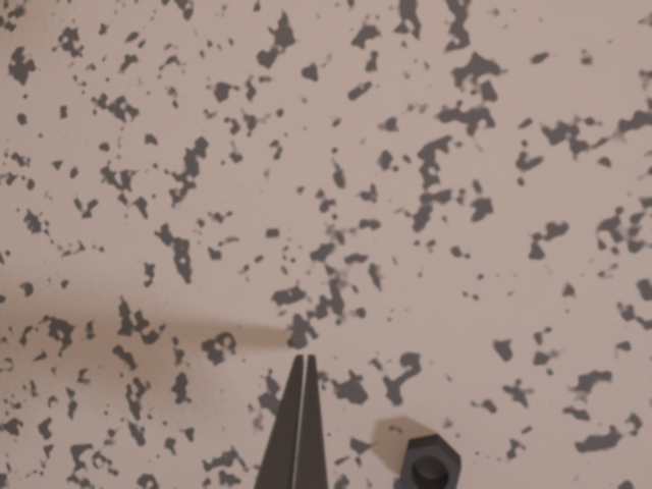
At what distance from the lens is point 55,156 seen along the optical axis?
5.78 inches

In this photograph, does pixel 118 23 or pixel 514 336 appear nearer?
pixel 514 336

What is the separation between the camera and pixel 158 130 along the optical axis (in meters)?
0.138

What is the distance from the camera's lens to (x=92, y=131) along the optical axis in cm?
14.3

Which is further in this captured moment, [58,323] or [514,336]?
[58,323]

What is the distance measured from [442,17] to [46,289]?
134mm

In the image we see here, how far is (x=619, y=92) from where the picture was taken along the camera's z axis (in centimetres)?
10.9

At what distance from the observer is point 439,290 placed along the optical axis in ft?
0.394

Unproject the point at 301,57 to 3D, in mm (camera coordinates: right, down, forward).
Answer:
(-6, -48, 127)

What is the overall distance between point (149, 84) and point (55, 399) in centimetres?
9.7

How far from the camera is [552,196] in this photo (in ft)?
0.371

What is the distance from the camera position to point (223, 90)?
0.133m

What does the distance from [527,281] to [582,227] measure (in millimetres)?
17

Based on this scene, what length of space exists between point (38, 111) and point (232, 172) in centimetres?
6.6

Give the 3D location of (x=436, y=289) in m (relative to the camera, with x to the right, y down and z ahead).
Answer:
(0.027, 0.011, 0.120)

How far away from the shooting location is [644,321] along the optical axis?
109mm
